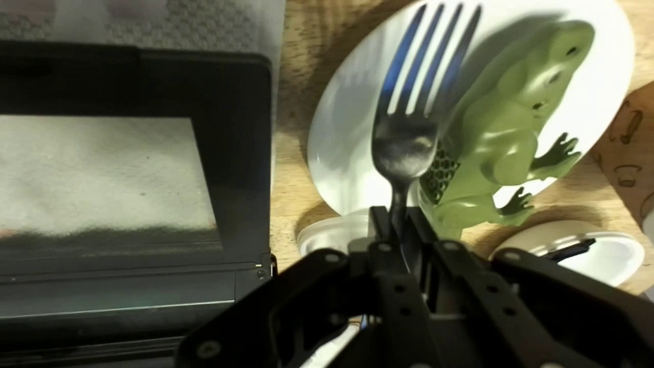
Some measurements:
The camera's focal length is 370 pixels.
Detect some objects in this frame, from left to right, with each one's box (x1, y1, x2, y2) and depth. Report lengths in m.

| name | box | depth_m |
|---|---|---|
| black toaster oven | [0, 41, 275, 365] | 0.248 |
| clear plastic container | [297, 215, 368, 257] | 0.246 |
| white plate | [308, 0, 635, 215] | 0.216 |
| green plastic dinosaur toy | [419, 21, 594, 239] | 0.177 |
| white bowl | [491, 220, 644, 287] | 0.318 |
| brown printed paper | [591, 82, 654, 224] | 0.227 |

